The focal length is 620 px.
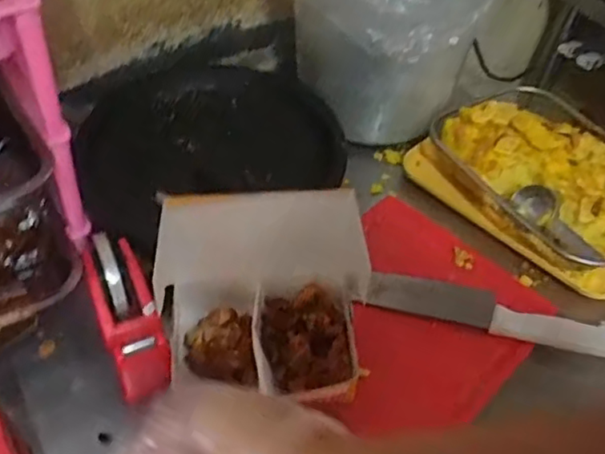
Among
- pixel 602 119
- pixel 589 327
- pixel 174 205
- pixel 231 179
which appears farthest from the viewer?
pixel 602 119

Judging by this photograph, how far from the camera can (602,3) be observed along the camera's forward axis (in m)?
1.160

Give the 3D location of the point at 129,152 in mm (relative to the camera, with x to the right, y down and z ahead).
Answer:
(-225, -98, 791)

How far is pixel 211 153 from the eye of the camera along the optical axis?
2.591 feet

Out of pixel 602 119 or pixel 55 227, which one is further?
pixel 602 119

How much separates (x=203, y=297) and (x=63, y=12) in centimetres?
38.1

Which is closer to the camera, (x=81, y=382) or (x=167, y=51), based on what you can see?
(x=81, y=382)

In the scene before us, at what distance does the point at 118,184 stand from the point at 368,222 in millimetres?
331

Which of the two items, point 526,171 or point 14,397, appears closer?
point 14,397

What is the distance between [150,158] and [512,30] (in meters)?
0.869

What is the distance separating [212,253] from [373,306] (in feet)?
0.643

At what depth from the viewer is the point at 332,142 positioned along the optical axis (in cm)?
78.4

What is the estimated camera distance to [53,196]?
65.7 centimetres

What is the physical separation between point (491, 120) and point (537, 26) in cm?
61.9

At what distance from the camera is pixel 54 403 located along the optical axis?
69.5 cm

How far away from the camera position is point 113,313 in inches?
24.11

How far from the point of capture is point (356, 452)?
394 mm

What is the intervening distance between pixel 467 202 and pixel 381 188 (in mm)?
109

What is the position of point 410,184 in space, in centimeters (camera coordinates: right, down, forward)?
(14.2, -5.6, 82.0)

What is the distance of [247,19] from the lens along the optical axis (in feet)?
2.921

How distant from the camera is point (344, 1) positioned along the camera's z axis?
67.0cm

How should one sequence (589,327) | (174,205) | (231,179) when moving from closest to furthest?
(174,205), (589,327), (231,179)

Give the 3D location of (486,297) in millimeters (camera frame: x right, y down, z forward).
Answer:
(200, 77, 687)
